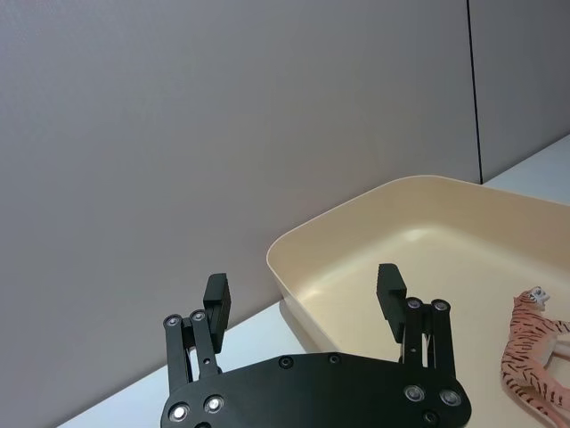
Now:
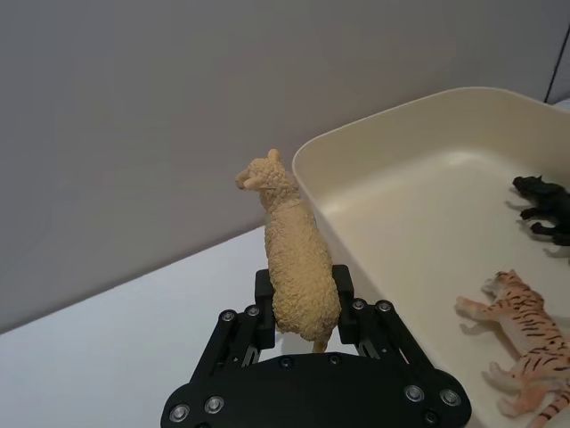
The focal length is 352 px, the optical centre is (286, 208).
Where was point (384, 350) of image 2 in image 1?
on the gripper
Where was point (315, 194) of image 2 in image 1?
[293, 282]
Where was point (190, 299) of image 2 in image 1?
hidden
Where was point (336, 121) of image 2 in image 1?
[301, 218]
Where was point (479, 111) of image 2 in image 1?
[421, 194]
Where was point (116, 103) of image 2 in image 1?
[118, 225]
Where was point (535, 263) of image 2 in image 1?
[490, 313]
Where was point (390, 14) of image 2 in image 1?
[327, 133]
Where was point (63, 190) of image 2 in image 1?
[74, 301]
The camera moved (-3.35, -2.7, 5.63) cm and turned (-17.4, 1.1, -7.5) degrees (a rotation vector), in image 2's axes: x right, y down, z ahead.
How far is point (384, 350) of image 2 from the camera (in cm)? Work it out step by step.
In image 1: it moves with the camera, so can't triangulate
Depth by eye ≈ 13.1 cm
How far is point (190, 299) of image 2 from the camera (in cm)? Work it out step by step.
In image 1: hidden, so can't triangulate
Depth by eye ≈ 32.2 cm
